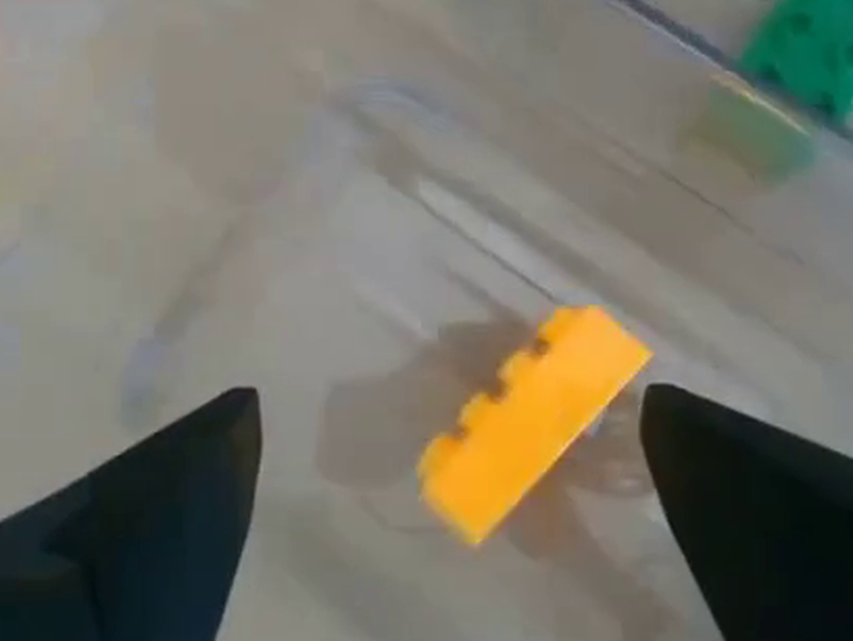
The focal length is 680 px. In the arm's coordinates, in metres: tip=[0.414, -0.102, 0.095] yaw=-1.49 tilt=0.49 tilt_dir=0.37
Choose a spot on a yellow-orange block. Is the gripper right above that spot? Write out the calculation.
Yellow-orange block: at (532, 422)
Going straight down, the gripper lands at: (470, 403)
Offset right in the image: about 0.016 m
Offset up in the image: about -0.002 m
Image right, in the arm's axes = (cos(yaw), sin(yaw)) = (cos(-1.49), sin(-1.49)) = (0.081, -0.997)
Image up, in the arm's axes = (-sin(yaw), cos(yaw)) = (0.997, 0.081)
Move = offset right * image right + offset up * image up = 0.016 * (0.081, -0.997) + (-0.002) * (0.997, 0.081) = (-0.001, -0.016) m
Goal = tip + move = (0.414, -0.102) + (-0.001, -0.016) = (0.413, -0.118) m
Distance to move = sqrt((-0.001)^2 + (-0.016)^2) = 0.016 m
Lined up (within 0.02 m)? 0.016 < 0.02, so yes
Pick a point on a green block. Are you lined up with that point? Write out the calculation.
Green block: at (849, 21)
Going straight down, the gripper lands at: (470, 403)
Offset right in the image: about 0.112 m
Offset up in the image: about 0.110 m
Image right, in the arm's axes = (cos(yaw), sin(yaw)) = (cos(-1.49), sin(-1.49)) = (0.081, -0.997)
Image up, in the arm's axes = (-sin(yaw), cos(yaw)) = (0.997, 0.081)
Move = offset right * image right + offset up * image up = 0.112 * (0.081, -0.997) + 0.110 * (0.997, 0.081) = (0.119, -0.103) m
Goal = tip + move = (0.414, -0.102) + (0.119, -0.103) = (0.533, -0.205) m
Distance to move = sqrt(0.119^2 + (-0.103)^2) = 0.157 m
Lined up (within 0.02 m)? 0.157 >= 0.02, so no
